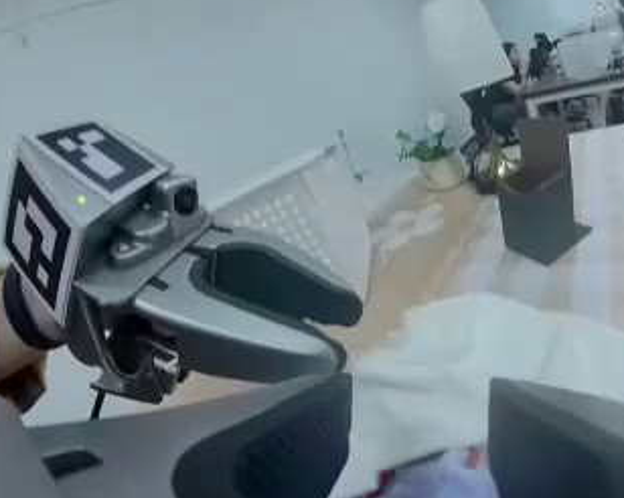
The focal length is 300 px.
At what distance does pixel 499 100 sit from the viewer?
2261mm

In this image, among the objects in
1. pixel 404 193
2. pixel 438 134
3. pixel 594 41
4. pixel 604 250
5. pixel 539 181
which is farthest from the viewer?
pixel 594 41

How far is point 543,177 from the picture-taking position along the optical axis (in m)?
0.285

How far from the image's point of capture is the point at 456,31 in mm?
393

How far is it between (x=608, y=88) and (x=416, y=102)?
205.1 centimetres

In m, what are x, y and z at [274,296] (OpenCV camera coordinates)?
(-0.025, 0.031, 0.208)

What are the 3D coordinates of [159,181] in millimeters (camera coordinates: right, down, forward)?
(-86, -35, 172)

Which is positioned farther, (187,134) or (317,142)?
(317,142)

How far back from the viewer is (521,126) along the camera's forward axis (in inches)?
11.47

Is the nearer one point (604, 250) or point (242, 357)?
point (242, 357)

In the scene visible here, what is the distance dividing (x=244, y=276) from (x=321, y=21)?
8.423ft

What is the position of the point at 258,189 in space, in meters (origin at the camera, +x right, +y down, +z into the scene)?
(-0.066, -0.071, 0.383)

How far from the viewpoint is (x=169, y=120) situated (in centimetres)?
153.4

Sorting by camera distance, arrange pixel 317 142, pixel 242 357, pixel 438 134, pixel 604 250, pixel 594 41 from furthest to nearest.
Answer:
pixel 317 142 → pixel 594 41 → pixel 438 134 → pixel 604 250 → pixel 242 357

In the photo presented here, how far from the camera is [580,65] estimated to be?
110.0cm

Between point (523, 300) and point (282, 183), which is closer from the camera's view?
point (523, 300)

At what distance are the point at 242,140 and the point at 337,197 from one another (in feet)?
4.818

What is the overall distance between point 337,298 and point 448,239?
1.109 feet

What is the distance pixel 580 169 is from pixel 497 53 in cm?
27.1

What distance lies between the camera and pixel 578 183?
372 mm

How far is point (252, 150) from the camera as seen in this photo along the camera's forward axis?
1813mm

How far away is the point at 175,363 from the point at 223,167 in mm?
1707

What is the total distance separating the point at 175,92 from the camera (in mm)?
1539
